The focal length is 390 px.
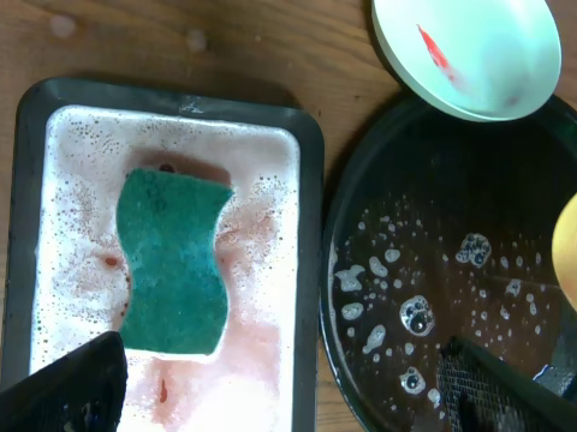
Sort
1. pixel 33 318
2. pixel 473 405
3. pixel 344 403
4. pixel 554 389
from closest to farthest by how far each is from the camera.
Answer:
pixel 473 405, pixel 33 318, pixel 344 403, pixel 554 389

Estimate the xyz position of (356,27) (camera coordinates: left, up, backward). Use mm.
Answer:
(-57, 160, -329)

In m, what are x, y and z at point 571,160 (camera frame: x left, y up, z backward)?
(-0.287, 0.057, -0.396)

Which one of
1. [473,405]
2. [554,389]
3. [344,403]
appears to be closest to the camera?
[473,405]

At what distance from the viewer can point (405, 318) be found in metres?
0.33

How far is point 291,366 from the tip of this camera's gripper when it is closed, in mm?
210

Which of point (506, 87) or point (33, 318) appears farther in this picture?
point (506, 87)

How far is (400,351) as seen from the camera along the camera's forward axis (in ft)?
1.07

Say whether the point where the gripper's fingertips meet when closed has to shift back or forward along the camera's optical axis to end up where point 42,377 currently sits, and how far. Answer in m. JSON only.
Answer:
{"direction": "back", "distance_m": 0.027}

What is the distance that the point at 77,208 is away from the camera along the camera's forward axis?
0.25 meters

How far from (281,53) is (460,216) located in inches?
8.29

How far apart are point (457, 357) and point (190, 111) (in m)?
0.23

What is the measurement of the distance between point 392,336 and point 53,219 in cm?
26.9

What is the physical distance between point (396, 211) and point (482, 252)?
0.323 ft

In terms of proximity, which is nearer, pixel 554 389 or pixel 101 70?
pixel 101 70

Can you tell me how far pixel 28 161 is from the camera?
240 millimetres

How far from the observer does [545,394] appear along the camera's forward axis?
6.7 centimetres

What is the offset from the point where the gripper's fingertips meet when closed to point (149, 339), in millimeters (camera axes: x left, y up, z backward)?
(85, -44, -149)

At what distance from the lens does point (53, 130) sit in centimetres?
24.6

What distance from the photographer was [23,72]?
25.1 centimetres

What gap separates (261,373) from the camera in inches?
11.16

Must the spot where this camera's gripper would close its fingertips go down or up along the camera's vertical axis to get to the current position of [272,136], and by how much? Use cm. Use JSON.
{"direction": "up", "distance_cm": 9.3}

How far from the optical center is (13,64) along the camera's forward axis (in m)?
0.25

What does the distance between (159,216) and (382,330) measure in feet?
0.66

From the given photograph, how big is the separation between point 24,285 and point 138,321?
0.07m

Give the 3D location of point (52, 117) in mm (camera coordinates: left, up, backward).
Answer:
(150, 63, -244)
